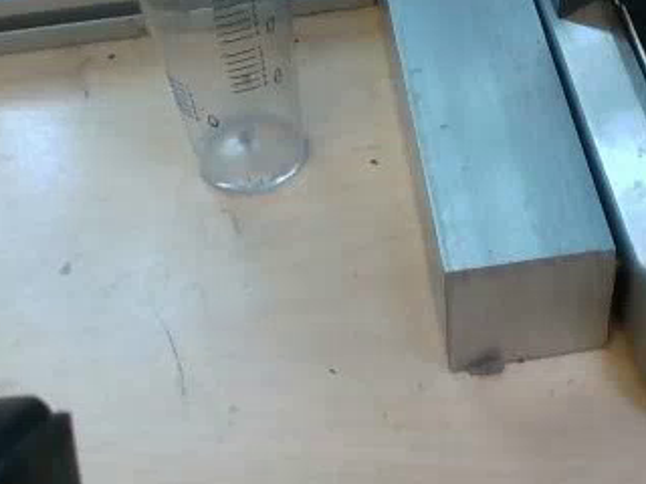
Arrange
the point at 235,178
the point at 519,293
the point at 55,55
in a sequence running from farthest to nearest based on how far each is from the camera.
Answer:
the point at 55,55 > the point at 235,178 > the point at 519,293

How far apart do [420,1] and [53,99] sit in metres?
0.151

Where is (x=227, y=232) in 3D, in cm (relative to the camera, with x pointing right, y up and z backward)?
(-3.3, 0.3, -42.9)

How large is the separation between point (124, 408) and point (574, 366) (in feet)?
0.458

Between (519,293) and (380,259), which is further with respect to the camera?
(380,259)

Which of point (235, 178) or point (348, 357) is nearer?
point (348, 357)

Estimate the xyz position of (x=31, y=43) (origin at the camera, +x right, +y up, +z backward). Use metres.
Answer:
(-0.114, 0.078, -0.496)

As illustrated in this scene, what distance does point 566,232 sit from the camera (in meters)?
0.348

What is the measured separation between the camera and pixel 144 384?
1.291 feet

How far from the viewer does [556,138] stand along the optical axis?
372 mm

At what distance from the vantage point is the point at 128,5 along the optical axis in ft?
1.603

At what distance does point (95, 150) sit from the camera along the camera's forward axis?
46.2cm

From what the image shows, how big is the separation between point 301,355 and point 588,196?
0.105 metres

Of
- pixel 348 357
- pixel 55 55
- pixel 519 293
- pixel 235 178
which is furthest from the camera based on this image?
pixel 55 55

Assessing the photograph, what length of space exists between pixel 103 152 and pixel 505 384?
177 mm

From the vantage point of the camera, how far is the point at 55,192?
0.450 m

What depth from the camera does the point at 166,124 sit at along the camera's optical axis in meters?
0.467

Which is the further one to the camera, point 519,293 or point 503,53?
point 503,53

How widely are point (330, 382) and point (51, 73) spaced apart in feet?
0.609

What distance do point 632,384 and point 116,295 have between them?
17.2cm

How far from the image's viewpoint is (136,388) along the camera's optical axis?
15.46 inches

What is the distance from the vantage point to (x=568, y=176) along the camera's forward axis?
361mm

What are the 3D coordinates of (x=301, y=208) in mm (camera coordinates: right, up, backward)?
(-7, 12, -433)
